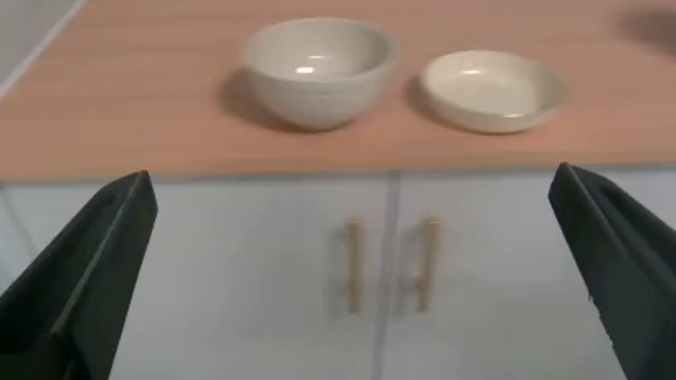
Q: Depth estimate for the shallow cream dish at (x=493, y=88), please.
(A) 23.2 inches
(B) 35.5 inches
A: (A) 23.2 inches
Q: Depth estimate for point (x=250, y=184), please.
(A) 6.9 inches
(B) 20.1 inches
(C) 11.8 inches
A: (B) 20.1 inches
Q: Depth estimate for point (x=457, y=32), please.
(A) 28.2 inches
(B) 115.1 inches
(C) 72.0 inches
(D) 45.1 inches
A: (A) 28.2 inches
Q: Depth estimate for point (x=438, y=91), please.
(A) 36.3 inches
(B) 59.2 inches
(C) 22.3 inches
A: (C) 22.3 inches
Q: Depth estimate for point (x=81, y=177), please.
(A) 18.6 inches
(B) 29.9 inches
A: (A) 18.6 inches
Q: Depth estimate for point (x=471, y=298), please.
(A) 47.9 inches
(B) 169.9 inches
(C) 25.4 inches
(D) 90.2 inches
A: (C) 25.4 inches
